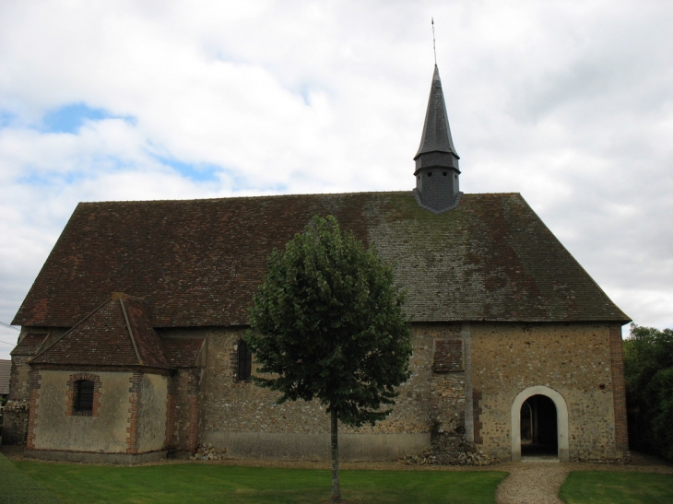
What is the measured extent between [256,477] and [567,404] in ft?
35.0

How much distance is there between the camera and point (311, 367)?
12961mm

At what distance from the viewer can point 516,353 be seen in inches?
787

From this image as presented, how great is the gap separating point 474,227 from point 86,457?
16.2 metres

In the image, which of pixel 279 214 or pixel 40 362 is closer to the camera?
pixel 40 362

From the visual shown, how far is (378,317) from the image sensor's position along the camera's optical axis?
1291 cm

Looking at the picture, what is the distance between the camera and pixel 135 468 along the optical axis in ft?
56.9

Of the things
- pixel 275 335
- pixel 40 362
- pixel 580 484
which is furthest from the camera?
pixel 40 362

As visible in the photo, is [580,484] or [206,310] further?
[206,310]

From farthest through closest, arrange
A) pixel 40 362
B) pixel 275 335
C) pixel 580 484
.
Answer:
pixel 40 362 → pixel 580 484 → pixel 275 335

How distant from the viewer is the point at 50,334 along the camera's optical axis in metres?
22.1

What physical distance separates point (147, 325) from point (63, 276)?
17.4ft

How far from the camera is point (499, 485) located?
1518 centimetres

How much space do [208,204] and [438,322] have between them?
40.4 ft

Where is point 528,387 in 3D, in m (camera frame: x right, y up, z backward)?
(6.51, -4.59, -19.72)

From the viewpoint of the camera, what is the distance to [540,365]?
19.9m

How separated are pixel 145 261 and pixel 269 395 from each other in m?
7.91

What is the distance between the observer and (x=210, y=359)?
2127cm

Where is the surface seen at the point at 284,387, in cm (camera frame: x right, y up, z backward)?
(-117, -306, -1314)

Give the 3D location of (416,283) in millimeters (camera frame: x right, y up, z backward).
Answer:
(2923, -1149, -21359)

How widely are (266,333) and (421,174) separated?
1462cm

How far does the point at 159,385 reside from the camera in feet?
64.8

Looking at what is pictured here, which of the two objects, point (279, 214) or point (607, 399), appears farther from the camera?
point (279, 214)
